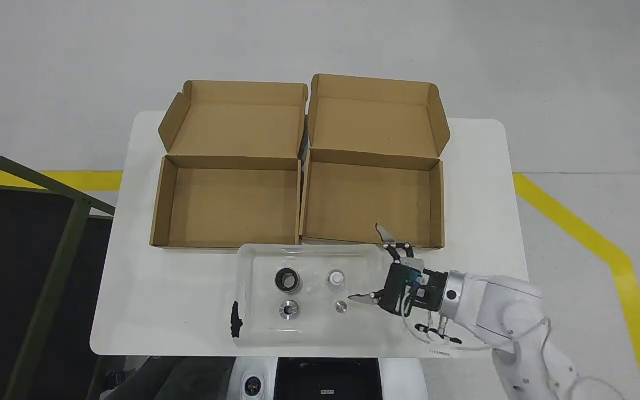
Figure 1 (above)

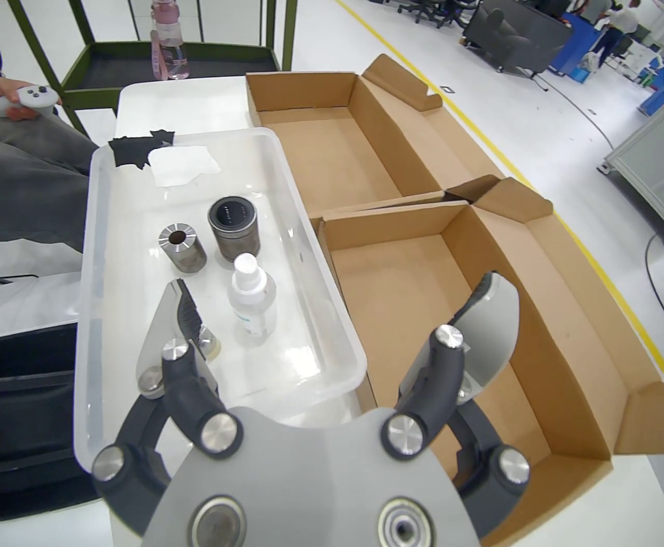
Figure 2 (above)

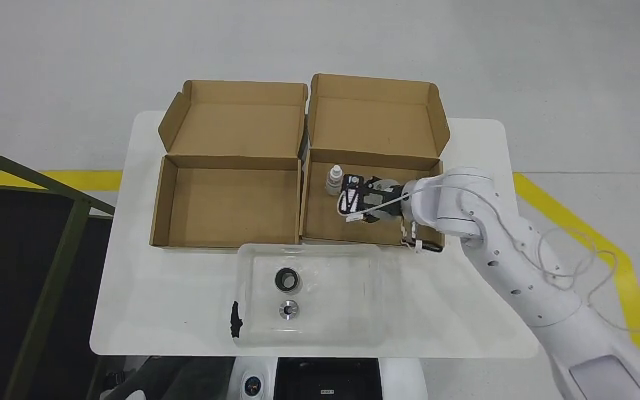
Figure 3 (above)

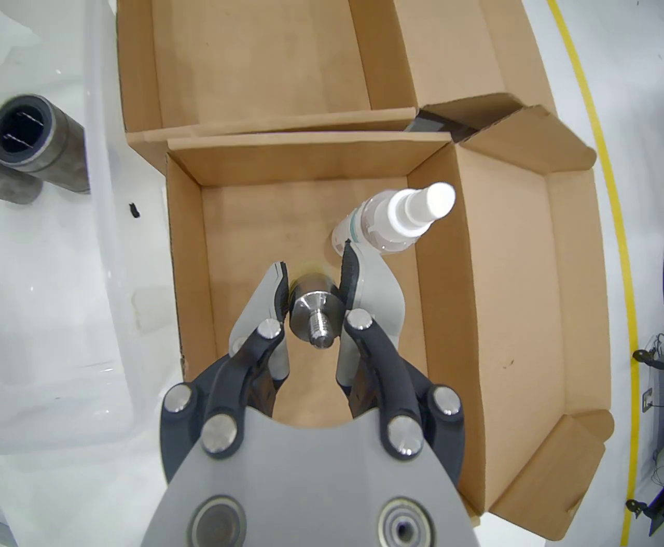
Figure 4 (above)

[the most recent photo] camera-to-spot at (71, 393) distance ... 205 mm.
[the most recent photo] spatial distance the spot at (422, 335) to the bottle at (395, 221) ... 167 mm.
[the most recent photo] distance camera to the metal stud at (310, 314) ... 101 mm.
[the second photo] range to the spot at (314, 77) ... 442 mm.
